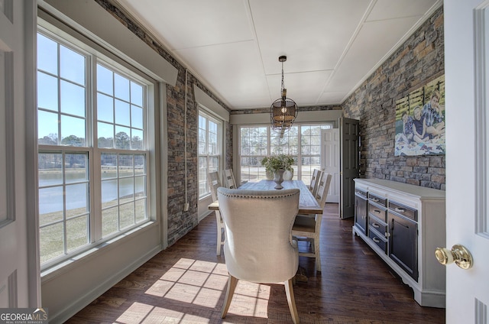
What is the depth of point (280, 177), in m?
2.893
